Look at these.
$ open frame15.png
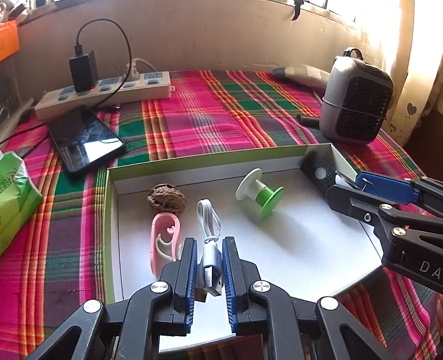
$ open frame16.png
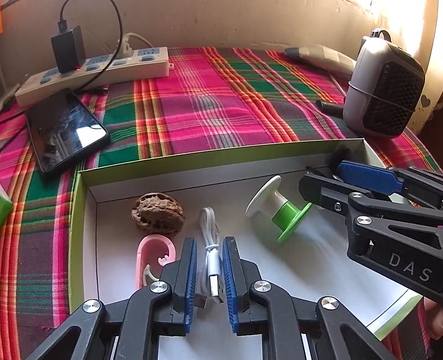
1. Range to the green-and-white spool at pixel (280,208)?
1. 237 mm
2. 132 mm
2
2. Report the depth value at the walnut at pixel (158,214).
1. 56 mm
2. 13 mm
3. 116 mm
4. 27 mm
3
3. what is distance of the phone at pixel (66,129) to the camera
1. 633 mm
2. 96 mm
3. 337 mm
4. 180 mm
4
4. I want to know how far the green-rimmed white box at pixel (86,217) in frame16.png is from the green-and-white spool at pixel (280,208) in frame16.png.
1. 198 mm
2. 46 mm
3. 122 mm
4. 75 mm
3
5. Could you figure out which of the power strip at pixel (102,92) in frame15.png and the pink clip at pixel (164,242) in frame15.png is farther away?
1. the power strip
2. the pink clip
1
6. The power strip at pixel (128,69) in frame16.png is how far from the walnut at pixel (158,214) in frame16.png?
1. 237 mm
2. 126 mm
1
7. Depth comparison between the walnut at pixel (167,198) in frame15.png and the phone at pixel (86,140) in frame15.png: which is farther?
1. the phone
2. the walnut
1
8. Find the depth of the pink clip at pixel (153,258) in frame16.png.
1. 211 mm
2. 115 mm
2
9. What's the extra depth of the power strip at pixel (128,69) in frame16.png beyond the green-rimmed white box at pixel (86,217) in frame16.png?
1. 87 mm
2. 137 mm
2
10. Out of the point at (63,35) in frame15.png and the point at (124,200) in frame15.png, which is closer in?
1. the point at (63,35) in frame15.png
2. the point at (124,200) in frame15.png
2
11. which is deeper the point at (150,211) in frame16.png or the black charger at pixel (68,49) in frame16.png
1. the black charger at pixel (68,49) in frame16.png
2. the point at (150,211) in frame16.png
1
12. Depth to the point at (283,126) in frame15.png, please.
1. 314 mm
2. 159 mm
1
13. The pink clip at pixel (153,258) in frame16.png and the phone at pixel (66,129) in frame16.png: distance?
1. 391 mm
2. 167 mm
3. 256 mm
2
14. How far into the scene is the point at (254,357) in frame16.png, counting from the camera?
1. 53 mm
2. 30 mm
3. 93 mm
3
